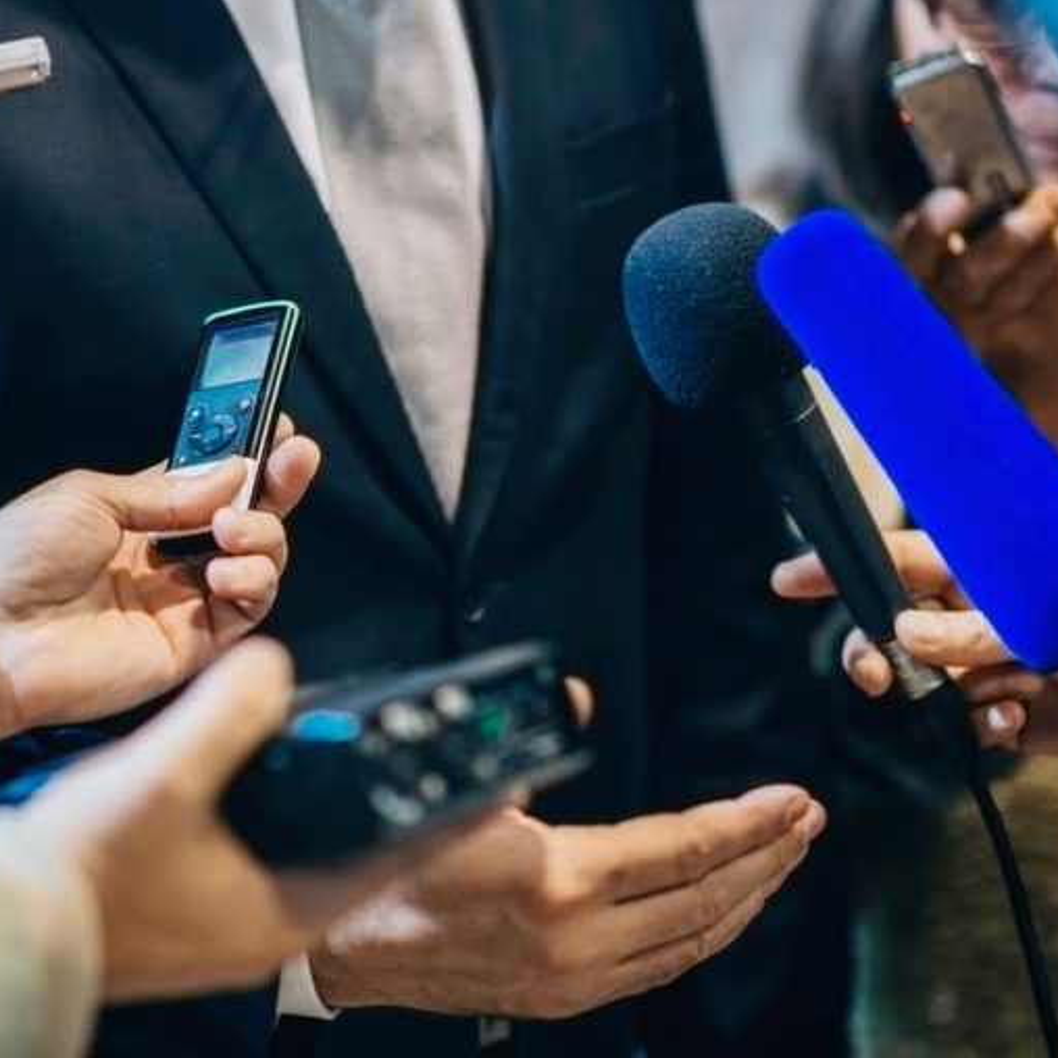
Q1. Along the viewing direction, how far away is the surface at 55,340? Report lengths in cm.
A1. 118.5

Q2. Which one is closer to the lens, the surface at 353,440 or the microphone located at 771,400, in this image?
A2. microphone located at 771,400

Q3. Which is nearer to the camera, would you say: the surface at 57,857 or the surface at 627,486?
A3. surface at 57,857

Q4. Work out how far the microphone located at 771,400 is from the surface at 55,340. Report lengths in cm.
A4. 30.5

